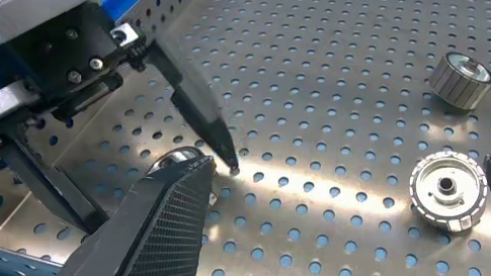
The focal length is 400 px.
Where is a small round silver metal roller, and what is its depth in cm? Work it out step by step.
Position in the image: (448, 189)
Edges: (448, 151), (448, 231)
Span in the image = 231 − 151 = 80 px
Real span ≈ 4.1 cm
Depth = focal length × real span / span in the image = 400 × 4.1 / 80 = 20.5 cm
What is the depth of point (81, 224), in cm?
17.6
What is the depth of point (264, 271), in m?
0.20
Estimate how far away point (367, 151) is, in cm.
25.1
